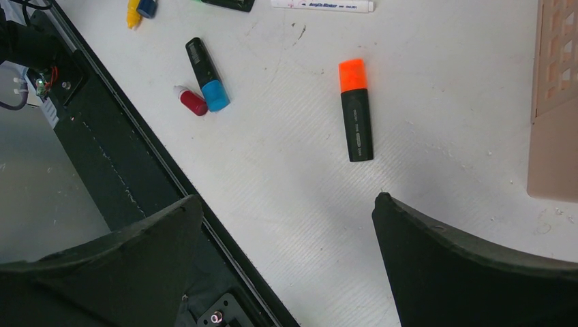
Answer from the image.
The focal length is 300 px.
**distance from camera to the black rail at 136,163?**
Around 0.427m

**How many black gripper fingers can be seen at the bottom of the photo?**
There are two black gripper fingers.

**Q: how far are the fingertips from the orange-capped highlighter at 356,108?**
Around 0.181m

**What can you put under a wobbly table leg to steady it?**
A folded piece of card

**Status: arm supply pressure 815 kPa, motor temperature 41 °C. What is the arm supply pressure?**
815 kPa

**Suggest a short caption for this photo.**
Pens scattered on a white table

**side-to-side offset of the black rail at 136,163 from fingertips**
0.221m to the left

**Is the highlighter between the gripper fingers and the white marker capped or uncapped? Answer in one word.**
Capped

